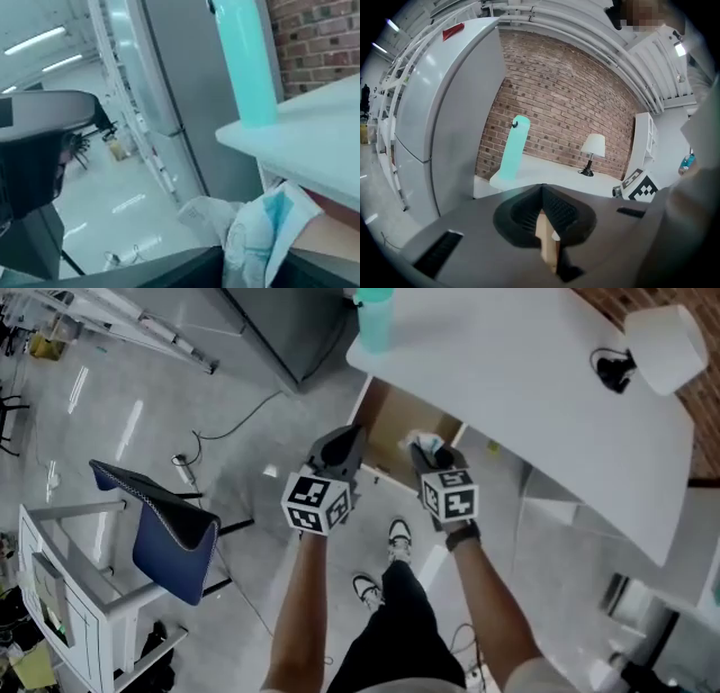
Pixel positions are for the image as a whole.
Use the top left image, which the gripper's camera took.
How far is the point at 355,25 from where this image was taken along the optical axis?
1.360 feet

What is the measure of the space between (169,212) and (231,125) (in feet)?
4.19

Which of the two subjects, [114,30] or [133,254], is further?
[133,254]

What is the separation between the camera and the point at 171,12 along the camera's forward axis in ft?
1.88

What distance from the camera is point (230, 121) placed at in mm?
708

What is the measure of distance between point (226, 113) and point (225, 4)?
0.49 metres

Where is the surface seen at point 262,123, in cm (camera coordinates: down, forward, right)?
(-3.2, 27.4, 11.8)

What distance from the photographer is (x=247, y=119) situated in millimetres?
284

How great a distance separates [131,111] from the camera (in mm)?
1117

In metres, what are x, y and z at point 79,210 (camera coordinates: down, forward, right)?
(0.648, 2.043, -1.057)

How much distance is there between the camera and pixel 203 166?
70.4 cm

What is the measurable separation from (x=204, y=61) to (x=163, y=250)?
1.07 meters

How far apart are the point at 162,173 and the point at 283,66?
2.907 ft

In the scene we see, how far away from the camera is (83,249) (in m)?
1.45

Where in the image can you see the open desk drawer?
[357, 234]

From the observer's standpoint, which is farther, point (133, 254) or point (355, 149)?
point (133, 254)

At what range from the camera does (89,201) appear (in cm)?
212.8

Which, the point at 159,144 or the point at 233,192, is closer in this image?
the point at 233,192
